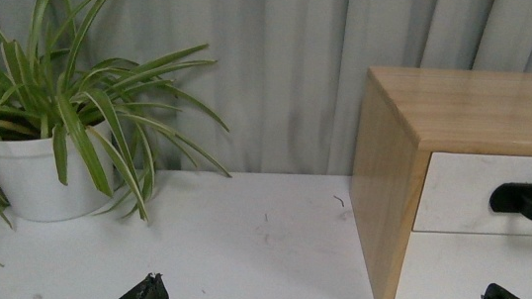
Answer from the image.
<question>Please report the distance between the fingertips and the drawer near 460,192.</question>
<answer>28.4cm</answer>
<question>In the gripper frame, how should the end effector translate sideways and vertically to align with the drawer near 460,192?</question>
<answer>14.7cm to the right, 9.9cm down</answer>
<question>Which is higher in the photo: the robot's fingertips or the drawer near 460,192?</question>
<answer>the drawer near 460,192</answer>
